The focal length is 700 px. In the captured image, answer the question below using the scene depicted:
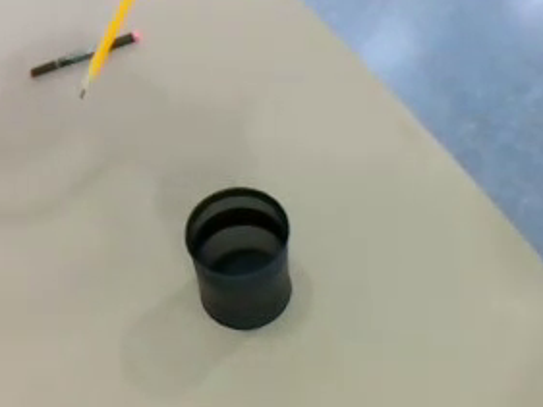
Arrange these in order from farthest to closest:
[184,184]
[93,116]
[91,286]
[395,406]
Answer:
[93,116] → [184,184] → [91,286] → [395,406]

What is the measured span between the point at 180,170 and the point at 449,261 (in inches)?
10.90

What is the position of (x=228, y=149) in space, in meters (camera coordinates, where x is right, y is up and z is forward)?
(-0.043, 0.056, 0.713)

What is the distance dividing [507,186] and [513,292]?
4.224ft

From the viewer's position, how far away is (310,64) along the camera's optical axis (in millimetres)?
777

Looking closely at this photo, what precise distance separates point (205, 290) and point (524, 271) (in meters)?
0.294

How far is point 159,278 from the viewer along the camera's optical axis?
0.634 metres

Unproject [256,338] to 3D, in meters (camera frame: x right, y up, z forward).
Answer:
(-0.014, -0.116, 0.596)

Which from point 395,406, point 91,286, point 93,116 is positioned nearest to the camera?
point 395,406

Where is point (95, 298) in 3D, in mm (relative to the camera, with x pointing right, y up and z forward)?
(-161, -83, 625)

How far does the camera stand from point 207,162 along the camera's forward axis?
704mm

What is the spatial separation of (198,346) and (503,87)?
1.692 meters

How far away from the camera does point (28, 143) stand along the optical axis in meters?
0.733

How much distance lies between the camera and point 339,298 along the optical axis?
2.016 feet

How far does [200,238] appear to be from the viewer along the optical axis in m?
0.574

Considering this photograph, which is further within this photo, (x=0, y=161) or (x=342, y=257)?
(x=0, y=161)

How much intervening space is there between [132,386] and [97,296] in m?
0.096

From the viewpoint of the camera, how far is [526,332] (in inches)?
23.08

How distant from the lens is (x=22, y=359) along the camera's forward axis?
0.594 meters

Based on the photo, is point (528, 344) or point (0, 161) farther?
point (0, 161)

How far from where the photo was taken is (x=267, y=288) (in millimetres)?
556

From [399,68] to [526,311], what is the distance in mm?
1572

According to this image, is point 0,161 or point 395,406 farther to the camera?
point 0,161
